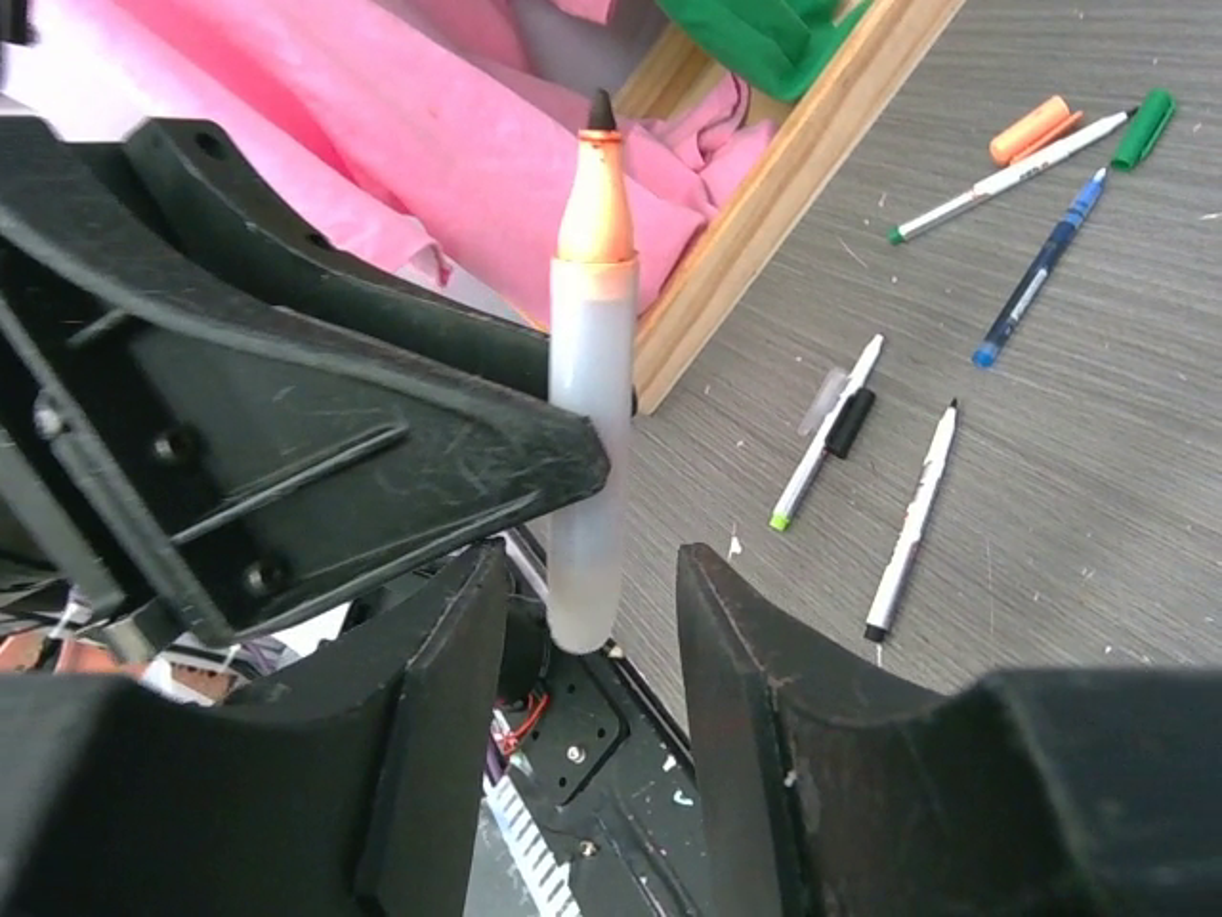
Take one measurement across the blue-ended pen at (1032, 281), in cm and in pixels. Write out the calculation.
Real span: about 12.1 cm
Edge pixels: (979, 366), (1105, 168)
Span in the image = sqrt((1105 - 979)^2 + (366 - 168)^2) = 235 px
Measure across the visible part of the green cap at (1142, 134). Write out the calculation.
Real span: about 4.4 cm
Edge pixels: (1123, 169), (1166, 90)
Span in the image = sqrt((1166 - 1123)^2 + (169 - 90)^2) = 90 px
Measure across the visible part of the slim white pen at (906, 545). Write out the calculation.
Real span: about 13.2 cm
Edge pixels: (872, 641), (957, 403)
Span in the image = sqrt((957 - 872)^2 + (641 - 403)^2) = 253 px
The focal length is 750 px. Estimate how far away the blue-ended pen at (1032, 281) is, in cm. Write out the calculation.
Distance = focal length * real span / span in the image = 750 * 12.1 / 235 = 38.6 cm
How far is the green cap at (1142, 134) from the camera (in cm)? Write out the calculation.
Distance = focal length * real span / span in the image = 750 * 4.4 / 90 = 36.7 cm
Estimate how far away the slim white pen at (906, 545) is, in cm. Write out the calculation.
Distance = focal length * real span / span in the image = 750 * 13.2 / 253 = 39.1 cm
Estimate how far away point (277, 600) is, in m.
0.146
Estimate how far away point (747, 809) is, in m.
0.075
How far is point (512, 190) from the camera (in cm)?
42.2
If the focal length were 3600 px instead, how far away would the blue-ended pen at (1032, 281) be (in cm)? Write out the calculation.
Distance = focal length * real span / span in the image = 3600 * 12.1 / 235 = 185.4 cm
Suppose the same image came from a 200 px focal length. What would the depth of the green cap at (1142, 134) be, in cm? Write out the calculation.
Distance = focal length * real span / span in the image = 200 * 4.4 / 90 = 9.8 cm
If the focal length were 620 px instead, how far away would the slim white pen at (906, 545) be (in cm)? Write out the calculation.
Distance = focal length * real span / span in the image = 620 * 13.2 / 253 = 32.3 cm
